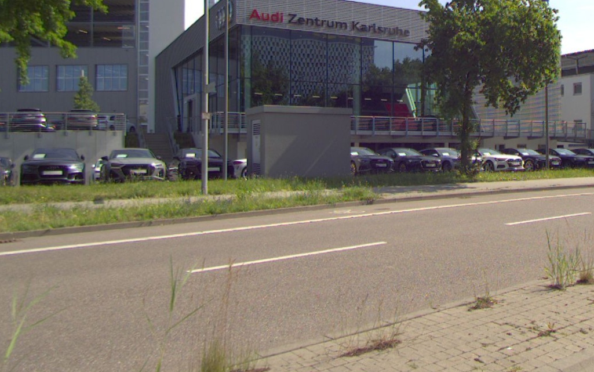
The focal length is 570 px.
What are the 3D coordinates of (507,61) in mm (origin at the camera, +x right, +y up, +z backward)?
(7695, 4319, -19753)

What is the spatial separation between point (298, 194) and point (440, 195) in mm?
4045

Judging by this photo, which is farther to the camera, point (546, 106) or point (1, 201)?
point (546, 106)

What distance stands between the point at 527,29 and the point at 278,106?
9.59 metres

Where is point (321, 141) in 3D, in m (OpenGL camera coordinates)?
(1.00, 1.67, -22.68)

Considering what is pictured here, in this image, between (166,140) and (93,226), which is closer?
(93,226)

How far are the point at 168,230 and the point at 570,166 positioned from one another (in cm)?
2026

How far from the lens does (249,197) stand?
48.1 ft

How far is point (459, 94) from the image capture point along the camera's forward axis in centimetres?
2179

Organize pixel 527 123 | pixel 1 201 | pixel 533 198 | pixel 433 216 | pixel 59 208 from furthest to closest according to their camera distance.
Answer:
pixel 527 123
pixel 1 201
pixel 533 198
pixel 59 208
pixel 433 216

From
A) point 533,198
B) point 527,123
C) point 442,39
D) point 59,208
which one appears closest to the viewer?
point 59,208

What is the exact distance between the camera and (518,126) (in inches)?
1853

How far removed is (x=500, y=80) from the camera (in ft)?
79.9

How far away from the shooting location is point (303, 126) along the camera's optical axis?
73.3ft

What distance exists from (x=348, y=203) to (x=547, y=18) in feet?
38.9

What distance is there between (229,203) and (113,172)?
8454 millimetres

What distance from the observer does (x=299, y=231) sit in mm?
10162

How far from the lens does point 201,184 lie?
17489 mm

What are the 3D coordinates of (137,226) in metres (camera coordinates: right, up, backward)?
(-2.99, -0.71, -11.58)

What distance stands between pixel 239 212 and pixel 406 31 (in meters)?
32.6

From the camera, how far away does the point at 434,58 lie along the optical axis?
20752 millimetres

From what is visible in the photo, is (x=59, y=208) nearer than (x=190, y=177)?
Yes

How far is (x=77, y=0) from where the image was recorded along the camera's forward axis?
14018mm
